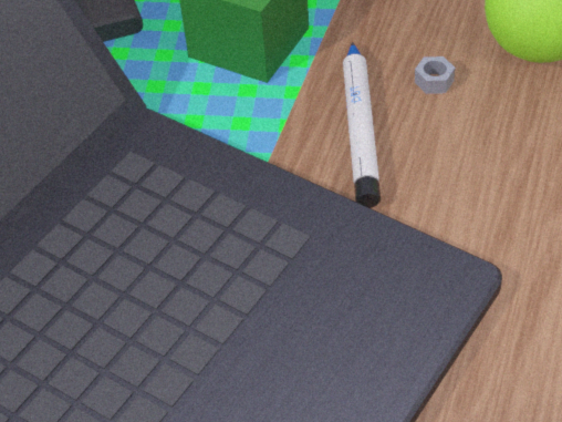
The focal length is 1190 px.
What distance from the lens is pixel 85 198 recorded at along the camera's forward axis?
0.605 meters

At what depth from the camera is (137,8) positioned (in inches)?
27.63

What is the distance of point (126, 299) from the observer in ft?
1.840

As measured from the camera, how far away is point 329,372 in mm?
529

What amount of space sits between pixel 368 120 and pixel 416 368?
0.157 meters

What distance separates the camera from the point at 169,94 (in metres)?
0.669

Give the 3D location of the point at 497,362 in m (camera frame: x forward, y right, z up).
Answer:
(0.541, 0.099, -0.069)

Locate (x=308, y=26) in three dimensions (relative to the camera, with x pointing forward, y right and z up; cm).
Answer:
(69.7, 1.6, 10.8)

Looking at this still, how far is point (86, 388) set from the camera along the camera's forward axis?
531 mm

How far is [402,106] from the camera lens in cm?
65.2

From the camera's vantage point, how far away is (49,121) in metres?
0.607

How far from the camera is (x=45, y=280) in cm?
57.2

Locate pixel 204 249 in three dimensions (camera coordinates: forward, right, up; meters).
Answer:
(0.578, -0.037, -0.019)
